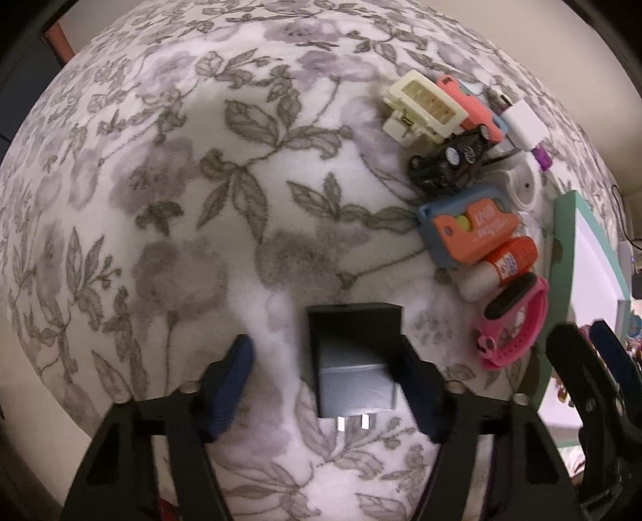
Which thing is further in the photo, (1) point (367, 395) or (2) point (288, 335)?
(2) point (288, 335)

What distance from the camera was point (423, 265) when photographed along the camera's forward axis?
13.4 centimetres

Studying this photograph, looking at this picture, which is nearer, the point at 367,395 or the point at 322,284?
the point at 367,395

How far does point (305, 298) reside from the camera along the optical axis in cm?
12.6

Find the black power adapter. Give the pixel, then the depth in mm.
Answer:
[353, 361], 100 mm

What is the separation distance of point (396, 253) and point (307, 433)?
0.372 ft

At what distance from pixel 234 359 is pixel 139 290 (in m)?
0.08

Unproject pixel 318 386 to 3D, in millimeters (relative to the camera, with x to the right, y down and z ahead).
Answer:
(-1, 50, 103)

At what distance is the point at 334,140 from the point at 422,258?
90mm

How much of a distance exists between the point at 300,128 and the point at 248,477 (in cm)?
22.4

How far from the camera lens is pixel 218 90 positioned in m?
0.13

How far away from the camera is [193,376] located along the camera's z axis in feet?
0.38

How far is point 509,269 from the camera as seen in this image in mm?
119

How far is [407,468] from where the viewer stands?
11.9 centimetres

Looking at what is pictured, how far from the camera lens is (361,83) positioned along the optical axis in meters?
0.14

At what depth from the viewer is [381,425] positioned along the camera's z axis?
122mm

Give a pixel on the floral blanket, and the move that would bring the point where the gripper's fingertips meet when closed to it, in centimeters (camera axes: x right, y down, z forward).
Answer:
(201, 200), offset (-6.8, -7.8, -0.5)

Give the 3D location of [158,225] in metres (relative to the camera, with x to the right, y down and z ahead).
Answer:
(-0.096, -0.030, 0.122)

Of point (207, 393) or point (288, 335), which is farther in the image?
point (288, 335)
